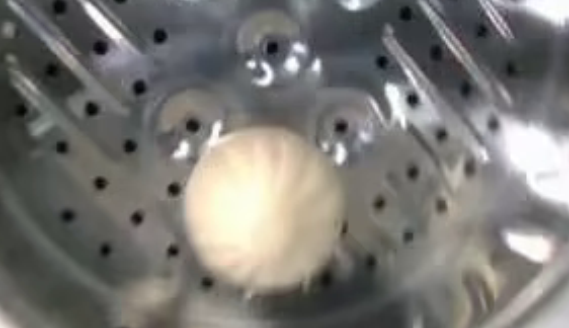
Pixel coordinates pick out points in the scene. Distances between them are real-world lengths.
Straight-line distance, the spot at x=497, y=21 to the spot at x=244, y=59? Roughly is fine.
130 mm
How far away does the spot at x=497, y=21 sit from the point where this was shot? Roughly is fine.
347 mm
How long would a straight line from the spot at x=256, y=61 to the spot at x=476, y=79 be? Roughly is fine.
116 mm
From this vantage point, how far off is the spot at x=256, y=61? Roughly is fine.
334 mm
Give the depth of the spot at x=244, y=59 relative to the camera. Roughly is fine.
332 mm
